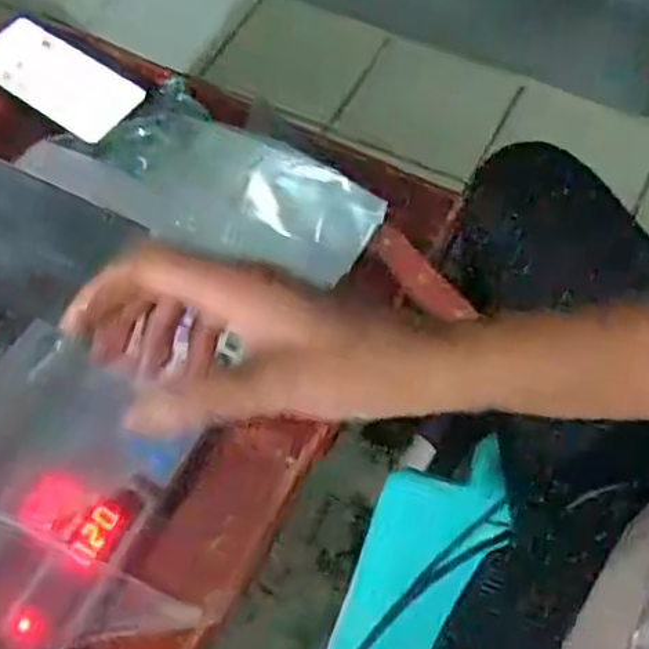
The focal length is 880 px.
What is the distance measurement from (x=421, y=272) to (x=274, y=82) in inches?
22.92

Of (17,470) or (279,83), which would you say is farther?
(279,83)

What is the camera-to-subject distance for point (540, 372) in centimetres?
35.0

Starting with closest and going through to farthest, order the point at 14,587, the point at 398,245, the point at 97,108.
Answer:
the point at 14,587, the point at 398,245, the point at 97,108

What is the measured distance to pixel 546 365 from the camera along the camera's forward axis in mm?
350

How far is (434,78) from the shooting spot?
1.109 metres

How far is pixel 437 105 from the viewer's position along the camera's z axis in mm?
1134

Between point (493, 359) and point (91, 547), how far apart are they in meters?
0.307

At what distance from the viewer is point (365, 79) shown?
112.5cm

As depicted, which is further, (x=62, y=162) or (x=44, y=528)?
(x=62, y=162)

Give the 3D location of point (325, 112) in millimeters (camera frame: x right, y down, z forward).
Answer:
(2, -279, 1153)

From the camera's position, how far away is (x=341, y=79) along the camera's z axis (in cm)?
113.3

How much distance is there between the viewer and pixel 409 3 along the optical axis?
0.968 meters

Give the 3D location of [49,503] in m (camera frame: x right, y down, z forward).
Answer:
(-0.165, 0.107, 0.535)

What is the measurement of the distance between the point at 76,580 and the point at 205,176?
1.062 ft

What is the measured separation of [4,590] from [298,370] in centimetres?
29.0

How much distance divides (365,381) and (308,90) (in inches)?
34.85

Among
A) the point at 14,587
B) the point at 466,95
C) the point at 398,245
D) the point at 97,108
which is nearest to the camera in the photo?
the point at 14,587

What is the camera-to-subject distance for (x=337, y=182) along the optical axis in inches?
26.26

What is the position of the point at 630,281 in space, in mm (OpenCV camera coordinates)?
(226, -32, 639)

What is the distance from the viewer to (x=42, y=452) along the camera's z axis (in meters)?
0.535

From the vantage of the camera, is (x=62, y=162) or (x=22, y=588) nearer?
(x=22, y=588)

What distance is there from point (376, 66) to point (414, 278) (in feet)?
1.782
